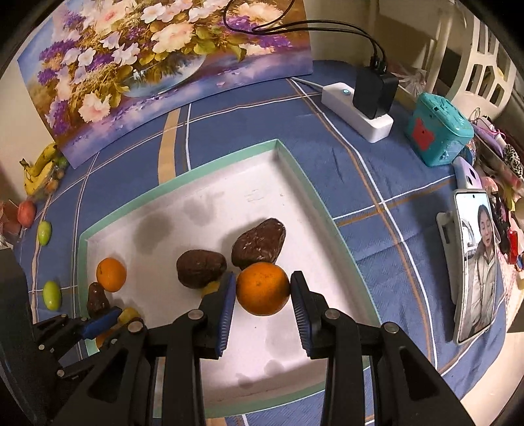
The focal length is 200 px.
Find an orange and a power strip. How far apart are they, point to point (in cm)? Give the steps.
Orange: pixel (262, 289), depth ≈ 10.9 cm
Power strip: pixel (356, 111), depth ≈ 21.4 cm
Gap in the image plane ≈ 22.6 cm
Depth gap = 21.4 - 10.9 = 10.5 cm
Straight-line distance = √(gap in the image plane² + depth gap²) = √(22.6² + 10.5²) = 24.9 cm
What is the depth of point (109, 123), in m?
0.277
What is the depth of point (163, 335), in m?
0.066
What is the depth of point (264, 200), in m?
0.203
